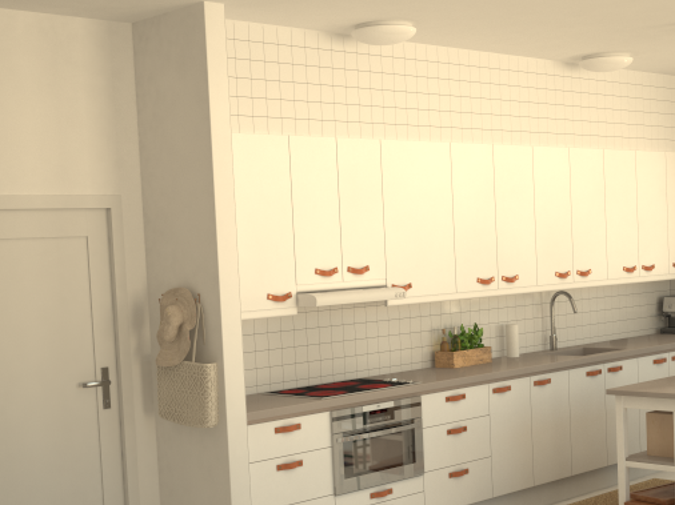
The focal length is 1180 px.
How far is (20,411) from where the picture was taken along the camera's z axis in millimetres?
5623

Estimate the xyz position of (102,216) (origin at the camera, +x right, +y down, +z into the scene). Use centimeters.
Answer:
(-118, -18, 596)

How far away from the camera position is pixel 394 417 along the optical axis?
255 inches

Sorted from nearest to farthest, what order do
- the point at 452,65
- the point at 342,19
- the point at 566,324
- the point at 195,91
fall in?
the point at 195,91
the point at 342,19
the point at 452,65
the point at 566,324

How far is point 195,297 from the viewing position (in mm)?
5790

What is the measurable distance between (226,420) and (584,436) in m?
3.01

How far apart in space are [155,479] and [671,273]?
15.0ft

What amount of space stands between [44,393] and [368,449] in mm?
1746

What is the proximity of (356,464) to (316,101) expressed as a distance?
1.97 meters

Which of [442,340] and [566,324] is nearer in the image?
[442,340]

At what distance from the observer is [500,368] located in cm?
724

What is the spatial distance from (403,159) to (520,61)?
4.31 ft

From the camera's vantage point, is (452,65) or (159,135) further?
(452,65)

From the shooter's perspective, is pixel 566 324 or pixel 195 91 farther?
pixel 566 324

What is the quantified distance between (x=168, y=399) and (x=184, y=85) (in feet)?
5.04

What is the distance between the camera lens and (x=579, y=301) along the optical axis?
863 cm

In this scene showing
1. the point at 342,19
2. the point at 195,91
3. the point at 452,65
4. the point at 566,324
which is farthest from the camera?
the point at 566,324

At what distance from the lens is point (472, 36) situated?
6.91m

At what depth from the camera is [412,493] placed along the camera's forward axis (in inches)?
259

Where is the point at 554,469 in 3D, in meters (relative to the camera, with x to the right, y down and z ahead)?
(1.39, 1.39, 7.47)

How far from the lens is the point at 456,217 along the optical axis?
285 inches

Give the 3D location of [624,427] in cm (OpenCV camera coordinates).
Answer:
(160, 97, 649)

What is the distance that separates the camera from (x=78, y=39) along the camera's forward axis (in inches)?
231
